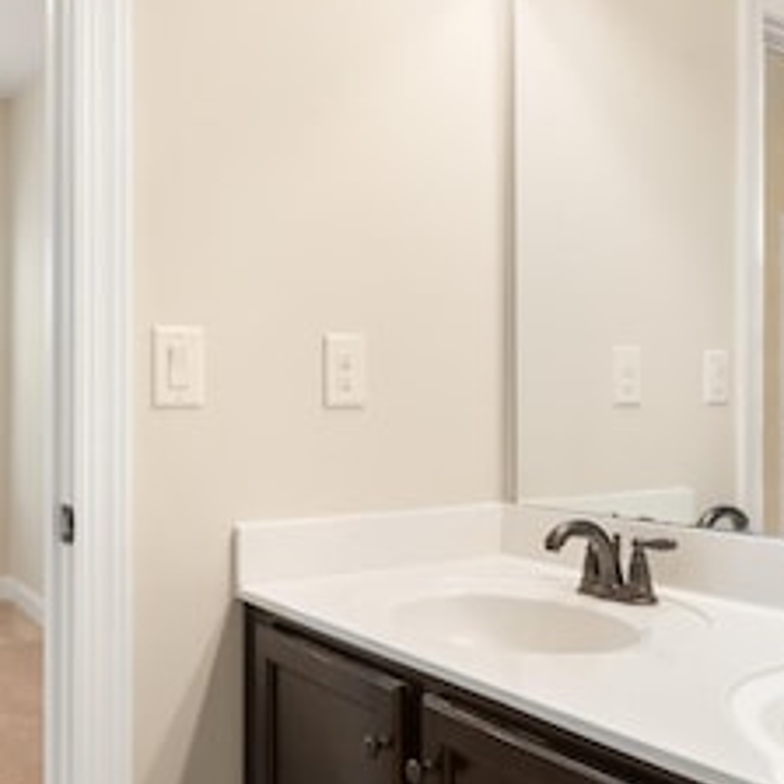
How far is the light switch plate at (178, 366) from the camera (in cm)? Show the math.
Edges: (178, 325), (178, 408)
Physical span ≈ 12.9 cm
Span in pixels = 408 - 325 = 83 px
Focal length ≈ 1010 px
Distance = focal length · physical span / span in pixels = 1010 · 12.9 / 83 = 157.0 cm
